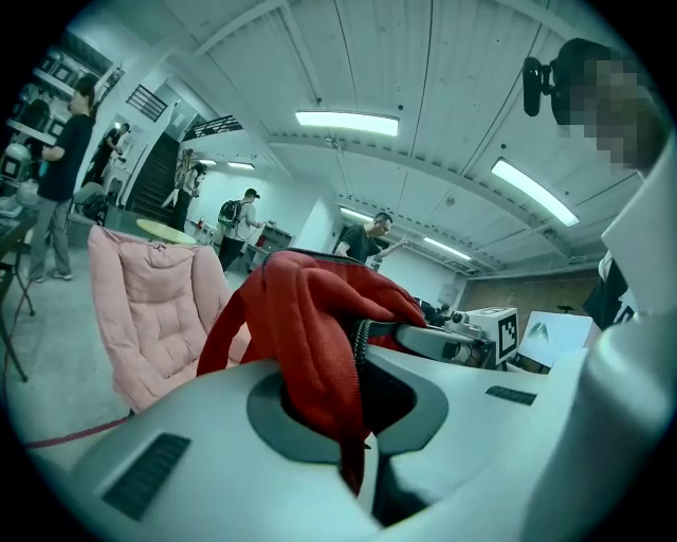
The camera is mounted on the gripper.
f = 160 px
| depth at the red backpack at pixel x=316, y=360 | 0.07 m |
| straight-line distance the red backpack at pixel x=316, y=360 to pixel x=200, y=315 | 0.88 m |
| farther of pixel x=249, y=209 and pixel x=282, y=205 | Pixel x=282, y=205 |
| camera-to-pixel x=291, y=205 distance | 3.67 m |
